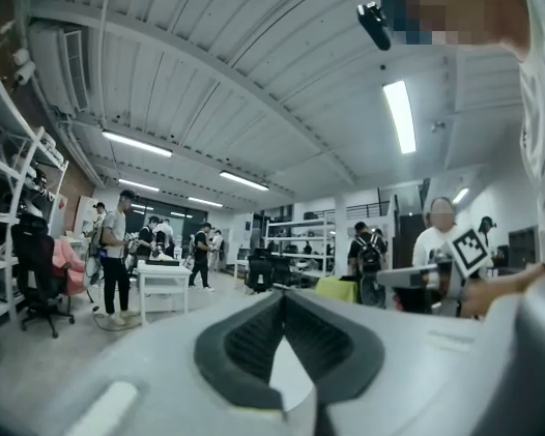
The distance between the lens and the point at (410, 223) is 234.9 inches.
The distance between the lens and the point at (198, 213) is 215.0 inches.
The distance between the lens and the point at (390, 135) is 78.1 inches.
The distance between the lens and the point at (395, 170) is 115.3 inches.
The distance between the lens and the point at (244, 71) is 52.2 inches.
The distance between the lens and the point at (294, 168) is 135.4 inches.
